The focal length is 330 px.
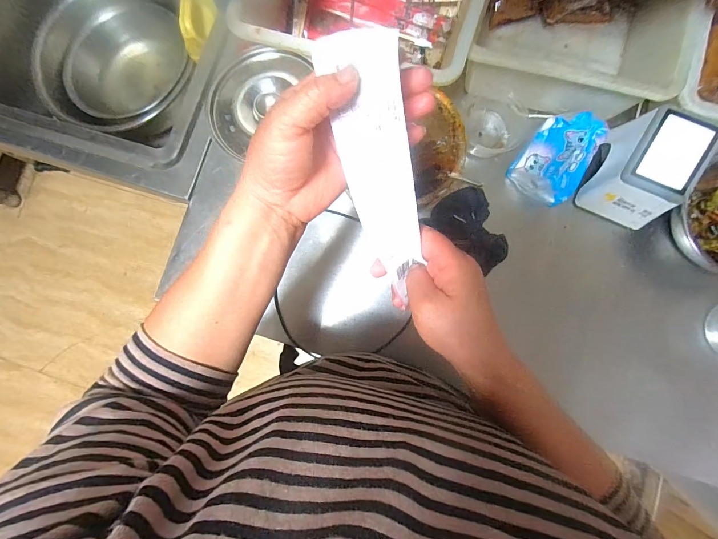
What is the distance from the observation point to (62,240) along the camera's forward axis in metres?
1.47

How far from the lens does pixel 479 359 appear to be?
0.23 meters

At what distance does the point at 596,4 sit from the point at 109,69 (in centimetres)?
102.0

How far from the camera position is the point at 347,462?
0.613 feet

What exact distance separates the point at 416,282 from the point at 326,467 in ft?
0.45

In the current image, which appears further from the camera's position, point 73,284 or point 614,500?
point 73,284

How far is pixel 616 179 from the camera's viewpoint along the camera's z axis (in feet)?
1.48

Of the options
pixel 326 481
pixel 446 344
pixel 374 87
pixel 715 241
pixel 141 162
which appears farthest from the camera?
pixel 141 162

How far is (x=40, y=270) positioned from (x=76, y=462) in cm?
177.3

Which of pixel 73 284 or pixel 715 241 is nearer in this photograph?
pixel 715 241

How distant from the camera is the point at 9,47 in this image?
0.77 meters

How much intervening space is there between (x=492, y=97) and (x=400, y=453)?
0.52 m

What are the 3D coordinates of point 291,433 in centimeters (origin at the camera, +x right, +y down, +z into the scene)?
(-3.9, 9.6, 19.7)

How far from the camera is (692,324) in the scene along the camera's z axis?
503 millimetres

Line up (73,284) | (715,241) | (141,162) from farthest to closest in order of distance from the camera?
(73,284), (141,162), (715,241)

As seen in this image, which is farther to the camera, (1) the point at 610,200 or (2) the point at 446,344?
(1) the point at 610,200

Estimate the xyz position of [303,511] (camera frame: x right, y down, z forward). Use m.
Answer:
(-0.027, 0.117, 0.162)

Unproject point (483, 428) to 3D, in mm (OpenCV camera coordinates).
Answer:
(91, 116, 244)

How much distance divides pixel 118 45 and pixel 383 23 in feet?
2.29

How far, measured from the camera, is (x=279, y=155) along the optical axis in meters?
0.21

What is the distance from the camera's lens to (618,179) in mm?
449

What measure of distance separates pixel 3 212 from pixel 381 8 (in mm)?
1844

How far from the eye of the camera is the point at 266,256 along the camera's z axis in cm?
25.0
